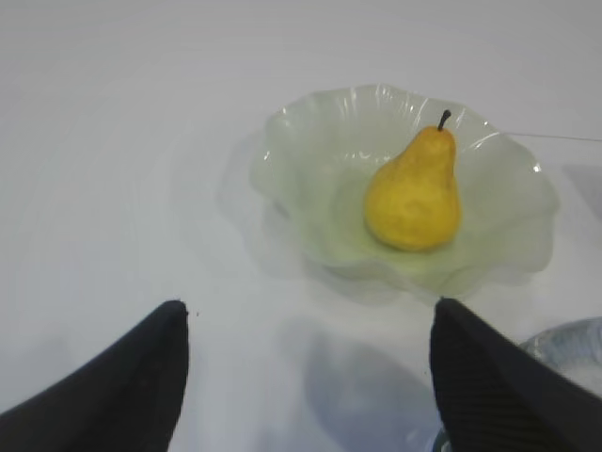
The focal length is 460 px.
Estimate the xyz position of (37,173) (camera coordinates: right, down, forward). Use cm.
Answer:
(-20.7, -2.9, 36.6)

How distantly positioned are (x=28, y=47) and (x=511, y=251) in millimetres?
509

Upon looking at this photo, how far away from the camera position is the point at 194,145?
16.22 inches

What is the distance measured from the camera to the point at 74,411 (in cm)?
7.2

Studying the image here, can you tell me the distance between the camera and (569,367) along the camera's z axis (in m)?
0.147

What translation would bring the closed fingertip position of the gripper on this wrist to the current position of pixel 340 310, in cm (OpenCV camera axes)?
(2.4, 3.5, 18.9)

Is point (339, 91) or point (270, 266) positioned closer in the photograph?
point (270, 266)

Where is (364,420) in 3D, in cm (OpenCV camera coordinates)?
(3.5, 11.7, 26.1)

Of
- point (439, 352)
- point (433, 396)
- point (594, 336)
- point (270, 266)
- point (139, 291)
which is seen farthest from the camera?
point (270, 266)

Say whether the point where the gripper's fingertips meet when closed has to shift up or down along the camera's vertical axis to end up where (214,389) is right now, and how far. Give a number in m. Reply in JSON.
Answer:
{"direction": "down", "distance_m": 0.069}

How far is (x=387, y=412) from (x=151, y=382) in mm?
204

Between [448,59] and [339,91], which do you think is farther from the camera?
[448,59]

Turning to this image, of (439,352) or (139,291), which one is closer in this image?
(439,352)

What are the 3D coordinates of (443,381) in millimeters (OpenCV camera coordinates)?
(34, 41, 110)

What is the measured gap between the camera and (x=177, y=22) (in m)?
0.573

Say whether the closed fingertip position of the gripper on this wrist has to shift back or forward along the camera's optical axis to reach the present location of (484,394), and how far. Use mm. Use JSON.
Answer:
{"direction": "back", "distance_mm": 32}

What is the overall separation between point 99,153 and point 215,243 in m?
0.140

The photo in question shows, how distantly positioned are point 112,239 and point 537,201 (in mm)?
310

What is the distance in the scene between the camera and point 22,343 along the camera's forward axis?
0.268m

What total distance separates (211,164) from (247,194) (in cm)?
4.8

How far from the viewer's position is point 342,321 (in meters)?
0.303

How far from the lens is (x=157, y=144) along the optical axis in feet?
1.338

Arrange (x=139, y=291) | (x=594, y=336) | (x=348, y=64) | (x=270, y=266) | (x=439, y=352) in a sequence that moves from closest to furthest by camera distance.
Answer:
1. (x=439, y=352)
2. (x=594, y=336)
3. (x=139, y=291)
4. (x=270, y=266)
5. (x=348, y=64)

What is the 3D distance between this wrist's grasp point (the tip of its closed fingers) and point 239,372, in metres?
0.167

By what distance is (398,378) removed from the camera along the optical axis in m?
0.280

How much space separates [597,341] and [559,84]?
1.702 feet

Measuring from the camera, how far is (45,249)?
317mm
